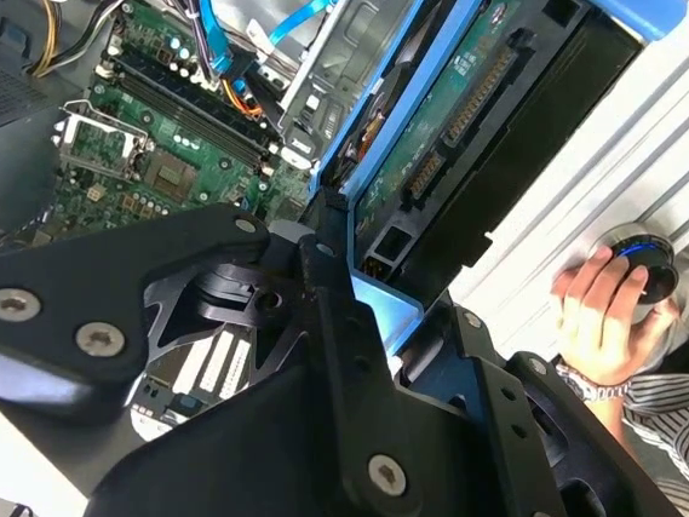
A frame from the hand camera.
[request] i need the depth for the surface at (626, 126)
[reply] Maybe 411 millimeters.
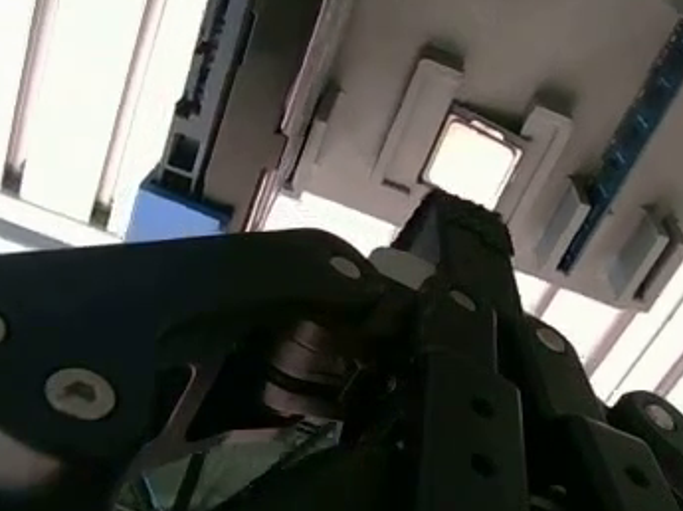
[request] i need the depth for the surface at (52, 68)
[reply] Maybe 331 millimeters.
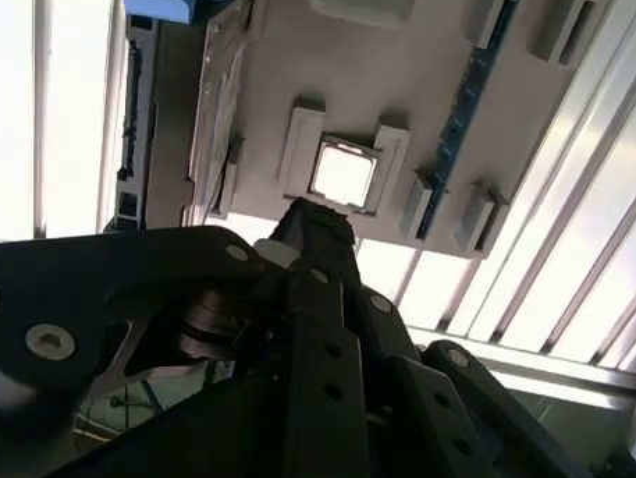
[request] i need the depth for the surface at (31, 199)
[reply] Maybe 336 millimeters.
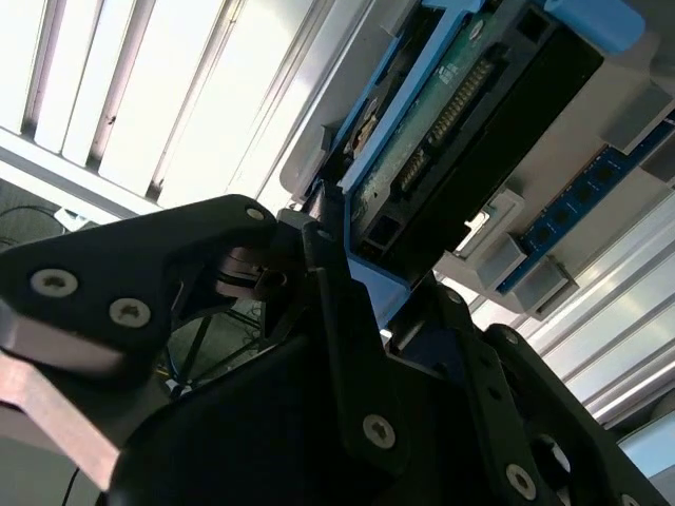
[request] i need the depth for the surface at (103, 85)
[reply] Maybe 241 millimeters.
